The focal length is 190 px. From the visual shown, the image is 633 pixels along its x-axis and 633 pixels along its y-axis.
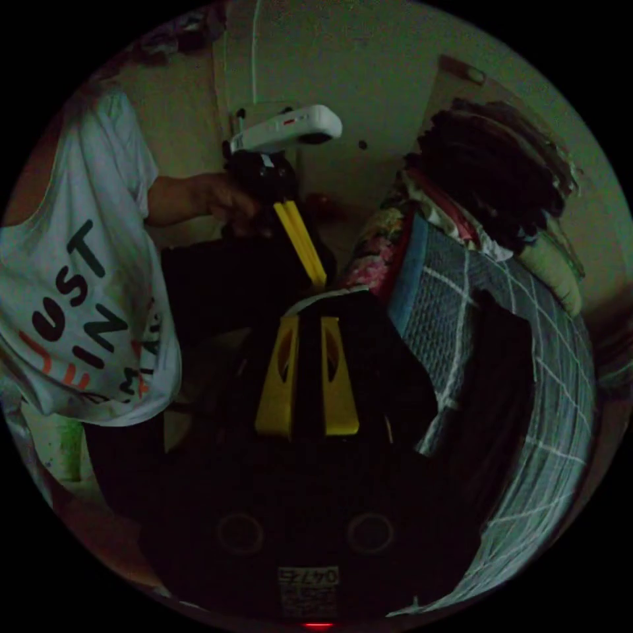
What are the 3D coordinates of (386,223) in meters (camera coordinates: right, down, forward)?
(0.183, -0.244, 0.414)

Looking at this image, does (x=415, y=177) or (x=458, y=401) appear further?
(x=415, y=177)

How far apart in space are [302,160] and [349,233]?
26.08 inches

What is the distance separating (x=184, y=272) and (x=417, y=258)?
1.758 ft

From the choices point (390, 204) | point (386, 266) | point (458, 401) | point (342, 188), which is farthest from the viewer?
point (342, 188)

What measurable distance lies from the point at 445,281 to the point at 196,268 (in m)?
0.565

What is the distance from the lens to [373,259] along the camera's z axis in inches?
14.25

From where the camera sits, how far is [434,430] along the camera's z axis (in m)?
0.235

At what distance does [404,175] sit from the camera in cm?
49.4

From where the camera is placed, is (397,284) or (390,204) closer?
(397,284)

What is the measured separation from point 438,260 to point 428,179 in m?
0.296

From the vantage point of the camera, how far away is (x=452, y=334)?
294mm

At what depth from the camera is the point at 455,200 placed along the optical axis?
1.179ft

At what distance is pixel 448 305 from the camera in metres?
0.316

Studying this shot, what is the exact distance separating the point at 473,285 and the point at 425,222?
0.668 feet

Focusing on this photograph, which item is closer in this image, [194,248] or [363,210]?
[194,248]

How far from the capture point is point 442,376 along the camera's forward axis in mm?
265

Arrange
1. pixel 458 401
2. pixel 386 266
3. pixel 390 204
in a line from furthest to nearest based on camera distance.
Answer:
pixel 390 204 → pixel 386 266 → pixel 458 401

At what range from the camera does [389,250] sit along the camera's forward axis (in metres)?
0.366

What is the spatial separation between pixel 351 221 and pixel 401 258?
1083 mm

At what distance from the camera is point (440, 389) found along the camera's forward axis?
0.257 meters

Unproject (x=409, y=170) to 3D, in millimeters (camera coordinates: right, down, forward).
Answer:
(326, -514, 466)

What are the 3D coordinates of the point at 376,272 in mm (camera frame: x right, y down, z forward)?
(122, -94, 347)
